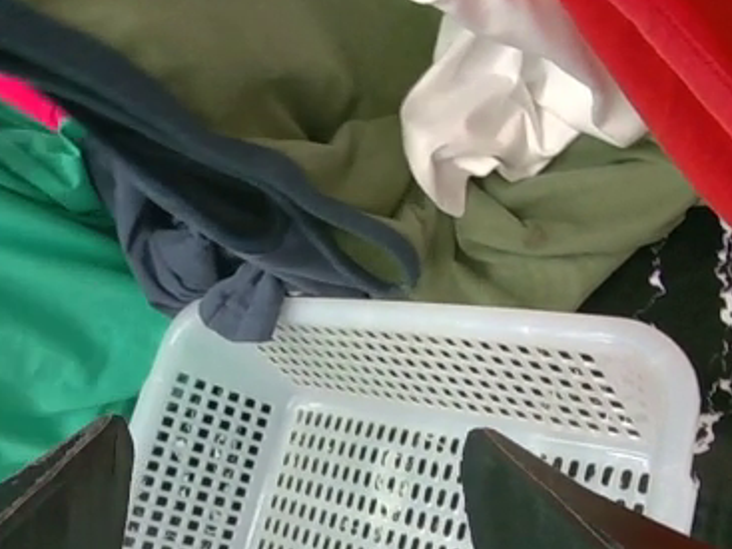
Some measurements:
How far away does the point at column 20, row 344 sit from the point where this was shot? 54 centimeters
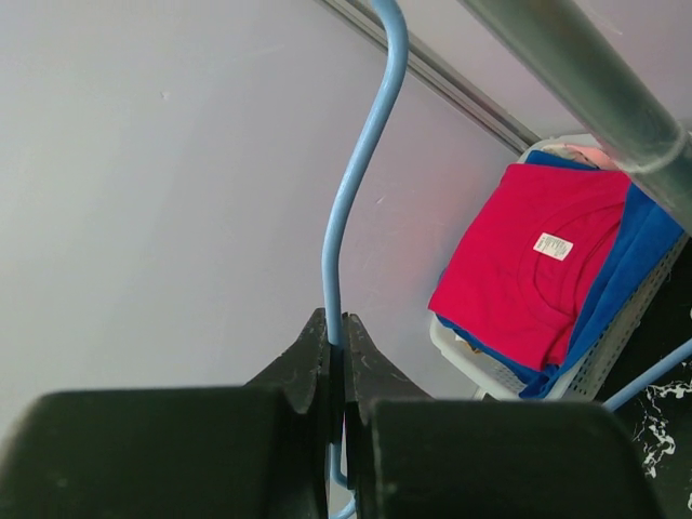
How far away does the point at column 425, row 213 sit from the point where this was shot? 64 centimeters
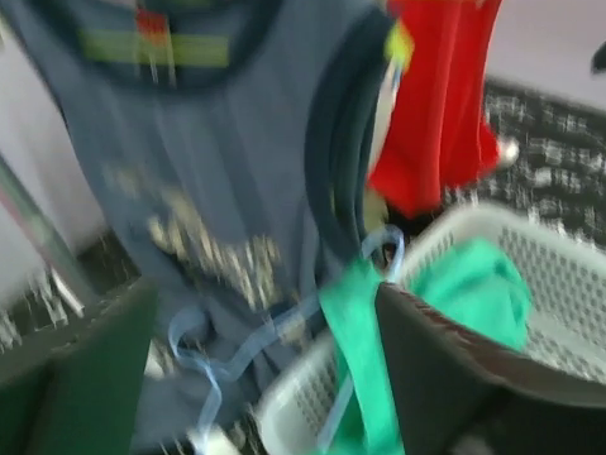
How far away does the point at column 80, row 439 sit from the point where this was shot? 9 centimeters
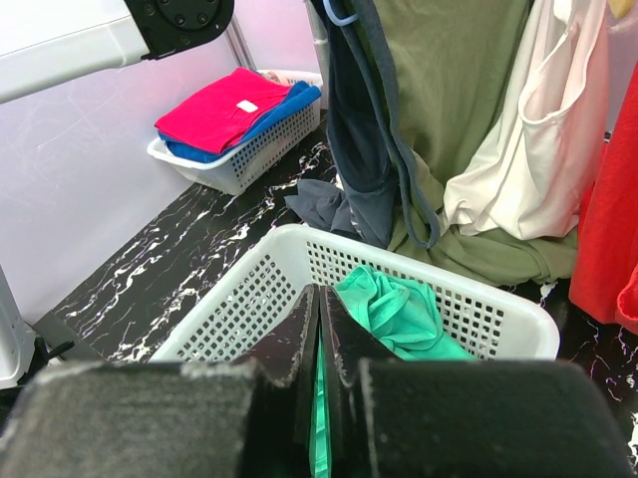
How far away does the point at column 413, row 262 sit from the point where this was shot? 42 centimeters
